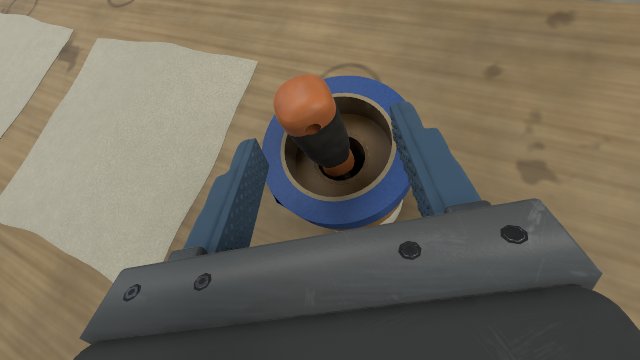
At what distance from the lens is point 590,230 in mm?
267

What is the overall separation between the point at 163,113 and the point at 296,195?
14.04 inches

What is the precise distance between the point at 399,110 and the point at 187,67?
0.440m

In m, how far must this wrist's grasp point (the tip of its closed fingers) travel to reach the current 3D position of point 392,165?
0.056

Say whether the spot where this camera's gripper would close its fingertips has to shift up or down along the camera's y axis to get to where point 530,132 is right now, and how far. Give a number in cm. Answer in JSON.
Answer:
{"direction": "up", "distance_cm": 2.8}

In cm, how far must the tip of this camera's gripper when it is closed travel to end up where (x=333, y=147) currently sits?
2.4

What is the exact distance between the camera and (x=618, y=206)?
0.267 m

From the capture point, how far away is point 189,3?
510 millimetres

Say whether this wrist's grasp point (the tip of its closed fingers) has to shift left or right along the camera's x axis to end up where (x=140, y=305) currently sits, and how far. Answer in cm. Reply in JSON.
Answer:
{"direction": "left", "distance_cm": 4.7}

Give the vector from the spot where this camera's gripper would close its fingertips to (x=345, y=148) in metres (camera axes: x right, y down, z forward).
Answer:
(0.014, 0.002, 0.034)

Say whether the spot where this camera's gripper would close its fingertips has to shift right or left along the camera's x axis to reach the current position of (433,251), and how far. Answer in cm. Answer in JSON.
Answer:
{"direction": "right", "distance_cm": 2.1}

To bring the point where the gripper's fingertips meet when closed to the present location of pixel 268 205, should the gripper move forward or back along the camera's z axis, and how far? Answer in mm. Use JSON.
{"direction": "forward", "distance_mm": 201}

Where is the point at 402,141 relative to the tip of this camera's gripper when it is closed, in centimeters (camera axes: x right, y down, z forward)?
(3.2, 0.7, -3.4)

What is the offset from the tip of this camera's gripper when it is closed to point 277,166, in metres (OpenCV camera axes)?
(-0.033, 0.013, 0.051)

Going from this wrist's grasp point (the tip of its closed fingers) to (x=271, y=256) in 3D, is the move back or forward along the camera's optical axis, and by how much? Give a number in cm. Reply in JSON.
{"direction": "back", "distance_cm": 8.2}

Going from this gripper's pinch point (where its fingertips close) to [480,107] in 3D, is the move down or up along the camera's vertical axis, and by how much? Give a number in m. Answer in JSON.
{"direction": "up", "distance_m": 0.061}

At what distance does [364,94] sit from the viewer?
0.671 feet

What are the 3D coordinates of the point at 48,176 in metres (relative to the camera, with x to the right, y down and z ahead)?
(-0.443, -0.006, 0.463)

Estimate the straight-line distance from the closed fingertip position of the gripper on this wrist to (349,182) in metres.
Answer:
0.069

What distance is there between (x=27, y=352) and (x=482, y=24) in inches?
28.60
